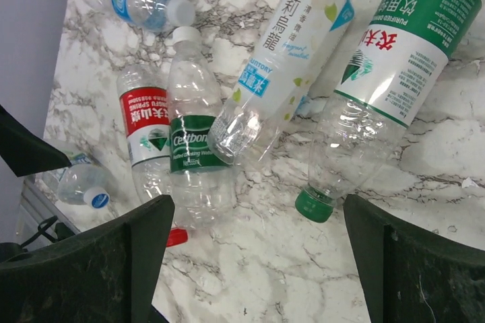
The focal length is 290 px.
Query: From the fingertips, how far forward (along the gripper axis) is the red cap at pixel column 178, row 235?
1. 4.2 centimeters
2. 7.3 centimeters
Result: 2.
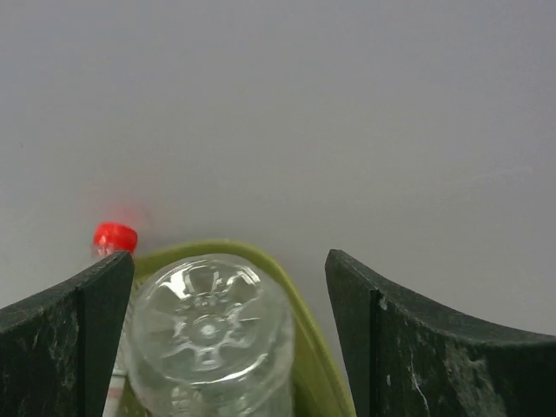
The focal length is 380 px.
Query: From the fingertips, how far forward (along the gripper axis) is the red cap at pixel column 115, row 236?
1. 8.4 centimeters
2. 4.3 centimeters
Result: 1.
